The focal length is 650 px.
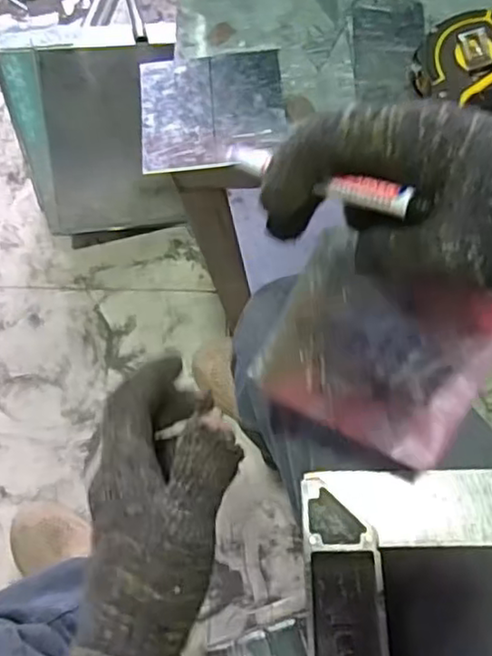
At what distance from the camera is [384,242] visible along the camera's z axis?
29.6 cm

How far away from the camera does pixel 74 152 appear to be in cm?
91.7

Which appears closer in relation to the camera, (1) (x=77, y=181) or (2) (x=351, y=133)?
(2) (x=351, y=133)

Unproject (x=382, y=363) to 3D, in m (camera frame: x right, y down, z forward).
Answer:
(0.071, 0.018, 0.340)

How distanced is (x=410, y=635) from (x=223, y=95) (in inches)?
15.25

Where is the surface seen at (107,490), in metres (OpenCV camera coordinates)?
(-0.072, 0.084, 0.343)

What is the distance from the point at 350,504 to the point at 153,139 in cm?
29.3

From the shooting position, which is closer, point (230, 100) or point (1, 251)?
point (230, 100)

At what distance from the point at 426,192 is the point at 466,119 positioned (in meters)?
0.033

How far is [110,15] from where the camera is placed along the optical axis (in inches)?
34.01

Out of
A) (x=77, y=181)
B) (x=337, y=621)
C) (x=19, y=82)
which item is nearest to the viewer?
(x=337, y=621)

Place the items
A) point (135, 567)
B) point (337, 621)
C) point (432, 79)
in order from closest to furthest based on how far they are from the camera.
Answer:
point (135, 567) < point (337, 621) < point (432, 79)

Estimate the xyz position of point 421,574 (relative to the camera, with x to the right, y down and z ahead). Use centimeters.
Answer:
(10.3, 14.4, 39.3)

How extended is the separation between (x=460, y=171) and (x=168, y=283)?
806mm

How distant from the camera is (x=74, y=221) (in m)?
0.962

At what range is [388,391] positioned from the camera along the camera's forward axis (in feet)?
1.131

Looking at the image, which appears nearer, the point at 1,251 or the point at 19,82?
the point at 19,82

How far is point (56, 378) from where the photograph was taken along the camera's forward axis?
1.010 m

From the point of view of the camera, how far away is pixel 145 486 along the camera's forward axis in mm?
339

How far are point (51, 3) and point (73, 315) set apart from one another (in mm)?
614

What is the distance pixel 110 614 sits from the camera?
31.6cm

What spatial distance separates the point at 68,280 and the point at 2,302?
11.1cm

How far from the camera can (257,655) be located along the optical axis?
532 millimetres
